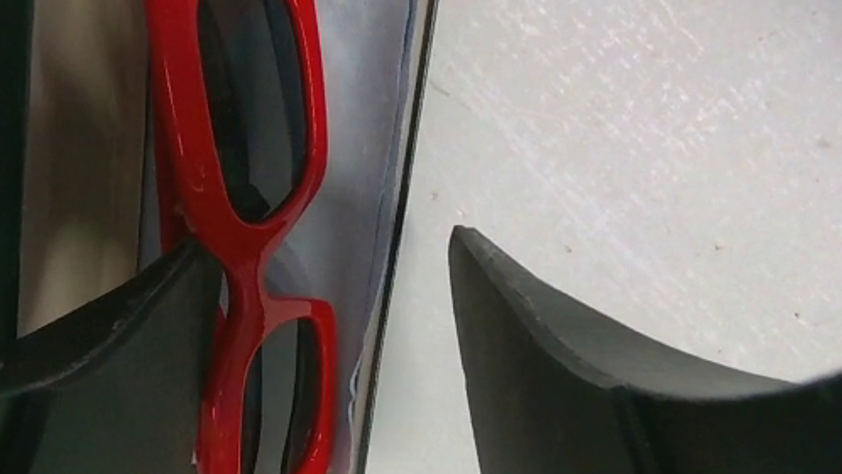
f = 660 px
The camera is 0.17 m above the table.
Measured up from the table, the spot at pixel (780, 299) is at 0.00 m.
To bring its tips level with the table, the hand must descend 0.03 m.
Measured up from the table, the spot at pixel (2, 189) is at 0.09 m.
